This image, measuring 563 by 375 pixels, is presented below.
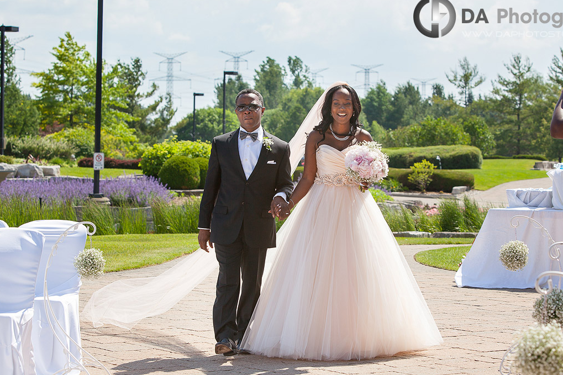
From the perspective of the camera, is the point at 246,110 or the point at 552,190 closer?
the point at 246,110

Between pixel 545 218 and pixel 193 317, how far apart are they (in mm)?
4872

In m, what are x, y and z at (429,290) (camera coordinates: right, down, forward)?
(1.96, 1.37, 8.35)

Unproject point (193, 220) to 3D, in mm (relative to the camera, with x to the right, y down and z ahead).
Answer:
(-2143, 810, 15526)

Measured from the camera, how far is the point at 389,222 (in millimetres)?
15450

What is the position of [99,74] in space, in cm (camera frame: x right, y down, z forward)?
(-462, -287, 1625)

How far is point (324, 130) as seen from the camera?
5633mm

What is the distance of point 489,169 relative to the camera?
35.6 meters

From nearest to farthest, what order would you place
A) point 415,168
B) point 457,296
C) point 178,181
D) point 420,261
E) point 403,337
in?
point 403,337
point 457,296
point 420,261
point 178,181
point 415,168

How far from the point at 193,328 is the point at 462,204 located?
1222 cm

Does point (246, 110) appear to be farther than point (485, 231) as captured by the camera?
No

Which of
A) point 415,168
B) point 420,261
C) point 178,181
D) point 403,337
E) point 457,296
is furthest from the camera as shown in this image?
point 415,168

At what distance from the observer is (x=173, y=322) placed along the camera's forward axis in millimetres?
6596

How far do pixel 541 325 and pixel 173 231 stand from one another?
13.0m

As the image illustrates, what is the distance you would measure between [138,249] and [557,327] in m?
9.73

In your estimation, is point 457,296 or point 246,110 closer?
point 246,110

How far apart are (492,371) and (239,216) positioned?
2335 mm

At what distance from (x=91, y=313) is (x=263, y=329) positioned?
2.12m

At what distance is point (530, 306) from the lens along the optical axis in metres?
7.14

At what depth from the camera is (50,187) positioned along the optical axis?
1587cm

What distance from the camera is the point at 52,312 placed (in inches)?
173

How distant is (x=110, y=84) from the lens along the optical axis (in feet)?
132

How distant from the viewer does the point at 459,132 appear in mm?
41886
